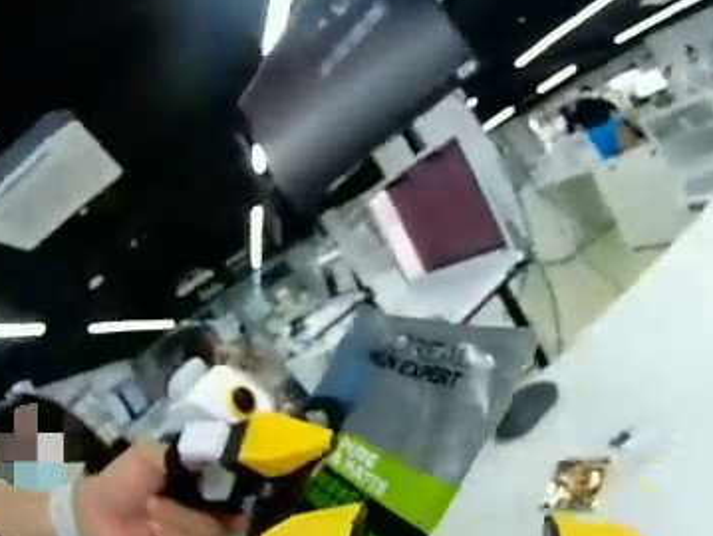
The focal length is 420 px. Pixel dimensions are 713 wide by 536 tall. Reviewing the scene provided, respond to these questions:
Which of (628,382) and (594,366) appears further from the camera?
(594,366)

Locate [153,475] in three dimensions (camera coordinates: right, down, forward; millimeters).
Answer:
(-130, 117, 212)

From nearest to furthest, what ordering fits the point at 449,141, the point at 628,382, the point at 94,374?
1. the point at 628,382
2. the point at 449,141
3. the point at 94,374

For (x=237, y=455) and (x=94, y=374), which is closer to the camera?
(x=237, y=455)

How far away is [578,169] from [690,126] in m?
1.41

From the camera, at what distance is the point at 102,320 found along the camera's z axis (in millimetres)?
4424

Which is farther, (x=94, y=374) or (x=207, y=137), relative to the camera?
(x=94, y=374)

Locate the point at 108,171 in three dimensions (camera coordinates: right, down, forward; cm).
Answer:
(-157.9, -63.7, 226.6)

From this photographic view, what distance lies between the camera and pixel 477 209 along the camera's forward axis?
27.85 inches

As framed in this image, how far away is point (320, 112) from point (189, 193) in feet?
10.63

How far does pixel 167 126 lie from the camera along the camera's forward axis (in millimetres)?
2670

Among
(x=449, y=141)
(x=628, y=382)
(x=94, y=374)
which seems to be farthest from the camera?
(x=94, y=374)

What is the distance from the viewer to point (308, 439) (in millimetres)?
179

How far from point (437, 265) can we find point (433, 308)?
0.626 ft

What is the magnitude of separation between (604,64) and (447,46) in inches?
200.70

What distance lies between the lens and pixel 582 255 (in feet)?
10.73

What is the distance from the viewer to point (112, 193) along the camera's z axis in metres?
2.88

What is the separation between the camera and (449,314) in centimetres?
62.8

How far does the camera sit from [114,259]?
3687mm

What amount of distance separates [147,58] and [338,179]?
77.71 inches

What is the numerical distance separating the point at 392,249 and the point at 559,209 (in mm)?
2964

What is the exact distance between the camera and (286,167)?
0.96m

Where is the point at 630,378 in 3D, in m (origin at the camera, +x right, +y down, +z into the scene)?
(0.312, 0.123, 0.397)
